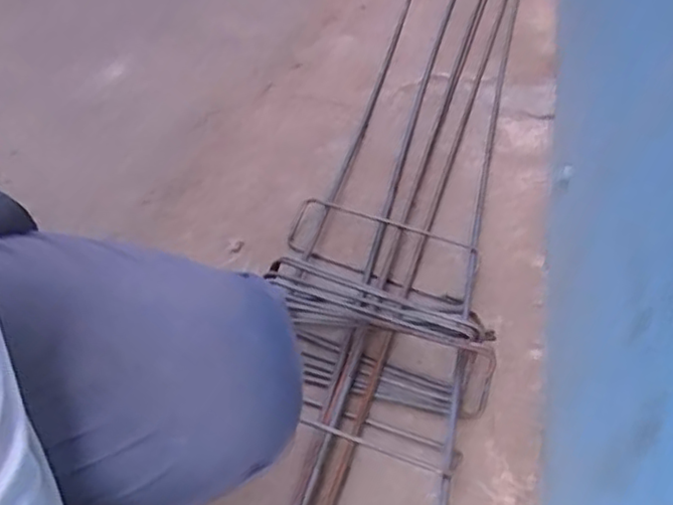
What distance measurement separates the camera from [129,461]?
0.356 metres

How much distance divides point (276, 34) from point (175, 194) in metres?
0.553

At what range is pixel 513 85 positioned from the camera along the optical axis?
4.087 feet

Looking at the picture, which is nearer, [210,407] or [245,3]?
[210,407]

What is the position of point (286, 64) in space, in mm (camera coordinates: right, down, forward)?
(-94, -352, 1284)

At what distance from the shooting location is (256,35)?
1.387m

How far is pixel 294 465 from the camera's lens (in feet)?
2.154

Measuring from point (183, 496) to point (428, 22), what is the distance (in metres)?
1.253

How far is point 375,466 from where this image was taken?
2.241 feet

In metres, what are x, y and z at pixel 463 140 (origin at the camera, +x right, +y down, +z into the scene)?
(0.207, -0.184, 1.122)

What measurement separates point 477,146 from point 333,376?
1.718 ft

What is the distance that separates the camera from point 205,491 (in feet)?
1.250

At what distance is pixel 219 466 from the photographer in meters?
0.371

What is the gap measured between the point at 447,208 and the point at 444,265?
15.0cm

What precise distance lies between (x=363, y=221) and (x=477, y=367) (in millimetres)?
291

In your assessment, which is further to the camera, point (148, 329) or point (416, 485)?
point (416, 485)

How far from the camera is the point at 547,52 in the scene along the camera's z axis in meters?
1.353

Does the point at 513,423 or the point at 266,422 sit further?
the point at 513,423

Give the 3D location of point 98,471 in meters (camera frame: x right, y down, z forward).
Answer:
(-0.124, 0.113, 0.354)

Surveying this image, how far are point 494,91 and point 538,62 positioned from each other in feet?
0.565

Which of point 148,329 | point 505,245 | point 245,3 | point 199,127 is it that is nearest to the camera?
point 148,329

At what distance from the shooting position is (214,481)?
376 millimetres

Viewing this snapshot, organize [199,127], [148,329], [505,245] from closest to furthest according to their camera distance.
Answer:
[148,329] → [505,245] → [199,127]
